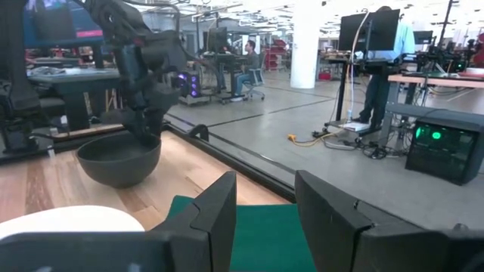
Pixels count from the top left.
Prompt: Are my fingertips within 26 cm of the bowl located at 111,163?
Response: No

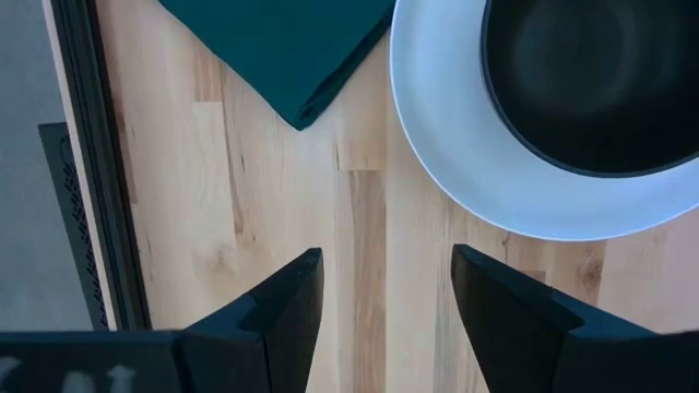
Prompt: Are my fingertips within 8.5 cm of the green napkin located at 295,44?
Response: No

